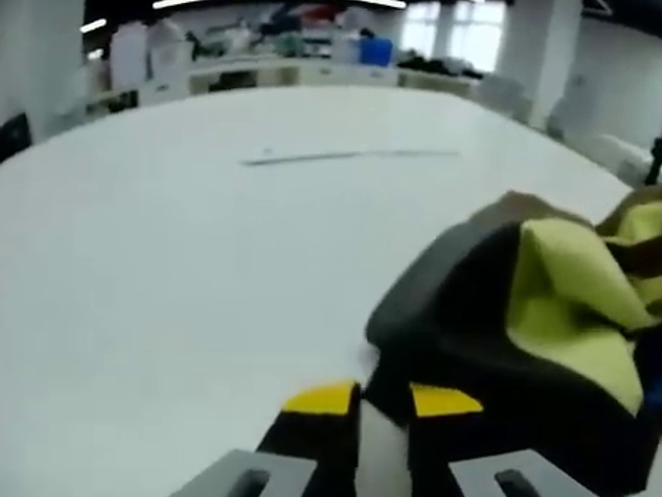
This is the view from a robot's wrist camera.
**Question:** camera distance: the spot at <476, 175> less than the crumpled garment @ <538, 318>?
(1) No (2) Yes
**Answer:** 1

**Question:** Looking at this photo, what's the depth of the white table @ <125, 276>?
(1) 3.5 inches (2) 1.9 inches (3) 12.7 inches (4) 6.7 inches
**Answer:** 4

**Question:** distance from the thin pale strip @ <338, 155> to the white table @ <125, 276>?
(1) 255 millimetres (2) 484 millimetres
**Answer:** 1

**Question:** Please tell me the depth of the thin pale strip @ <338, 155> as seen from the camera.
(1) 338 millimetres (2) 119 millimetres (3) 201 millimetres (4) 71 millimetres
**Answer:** 1

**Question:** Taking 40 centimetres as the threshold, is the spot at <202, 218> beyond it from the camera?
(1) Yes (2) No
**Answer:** 2

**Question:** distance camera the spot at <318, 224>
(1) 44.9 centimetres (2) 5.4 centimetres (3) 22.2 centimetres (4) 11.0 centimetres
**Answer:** 3

